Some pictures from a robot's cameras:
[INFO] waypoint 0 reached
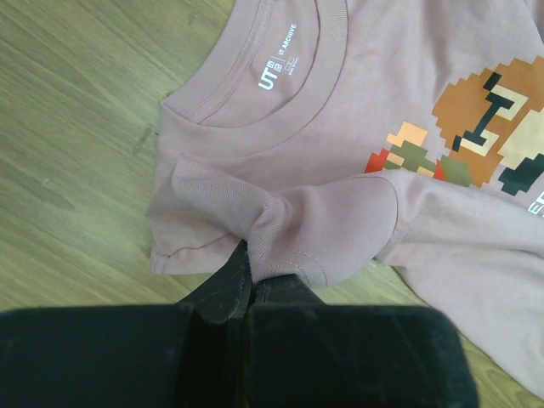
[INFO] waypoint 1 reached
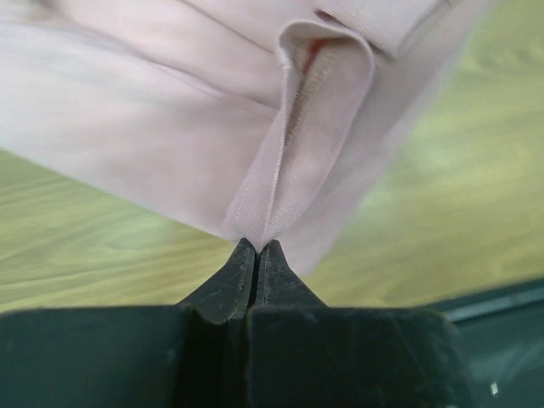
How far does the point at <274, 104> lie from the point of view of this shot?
8.8 inches.
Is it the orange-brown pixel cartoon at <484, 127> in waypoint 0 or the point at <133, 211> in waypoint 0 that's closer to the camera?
The point at <133, 211> in waypoint 0.
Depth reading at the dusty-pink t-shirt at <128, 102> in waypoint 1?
8.5 inches.
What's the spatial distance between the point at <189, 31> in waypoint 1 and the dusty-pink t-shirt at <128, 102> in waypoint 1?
2.4 inches.
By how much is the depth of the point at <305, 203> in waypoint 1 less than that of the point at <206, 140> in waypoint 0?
2.6 inches.
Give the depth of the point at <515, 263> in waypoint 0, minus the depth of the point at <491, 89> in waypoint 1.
2.3 inches.
